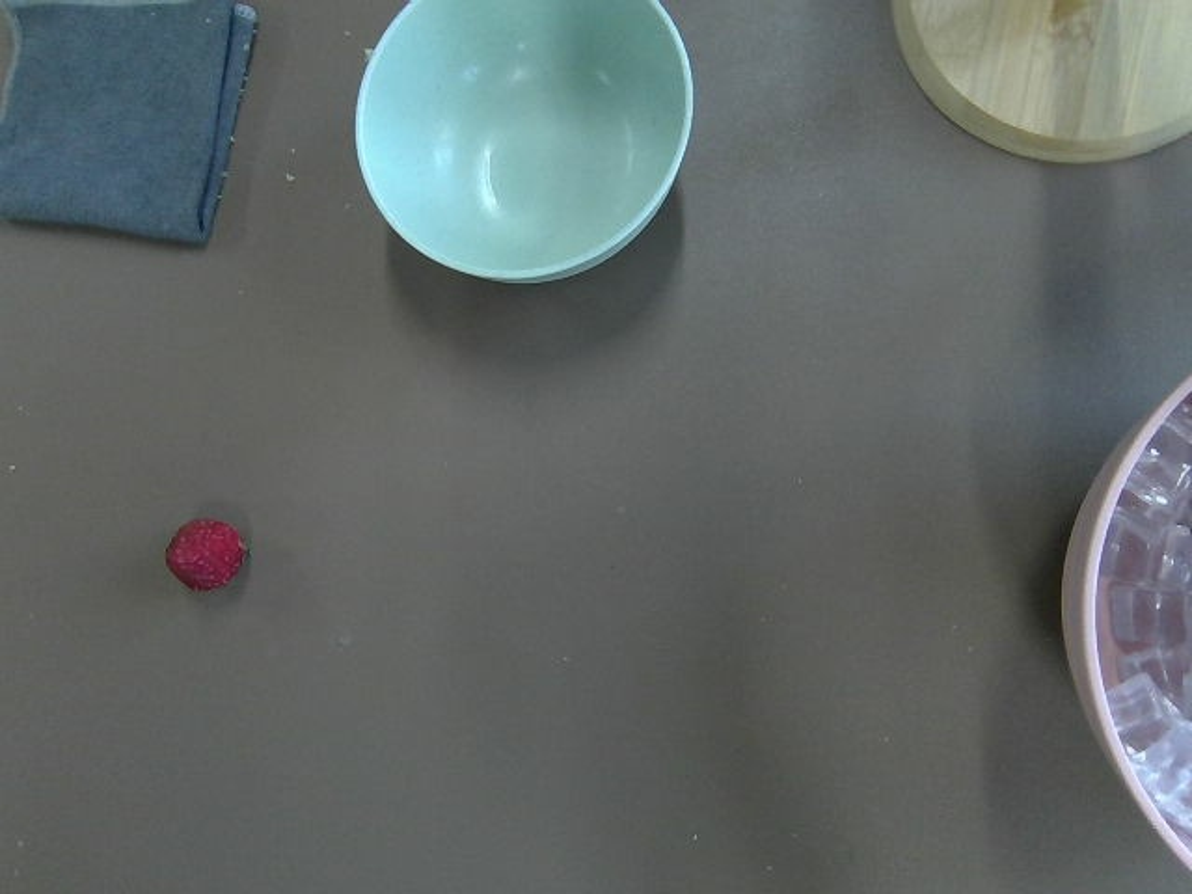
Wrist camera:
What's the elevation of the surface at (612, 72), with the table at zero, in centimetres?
Approximately 2.4 cm.
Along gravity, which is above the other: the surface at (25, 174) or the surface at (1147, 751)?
The surface at (1147, 751).
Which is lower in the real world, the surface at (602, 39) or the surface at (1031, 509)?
The surface at (1031, 509).
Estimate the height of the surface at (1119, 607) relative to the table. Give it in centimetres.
Approximately 1.9 cm.
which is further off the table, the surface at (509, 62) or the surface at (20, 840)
The surface at (509, 62).
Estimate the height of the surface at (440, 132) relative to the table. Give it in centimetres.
Approximately 2.2 cm.
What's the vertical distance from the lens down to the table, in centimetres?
Approximately 36.8 cm.
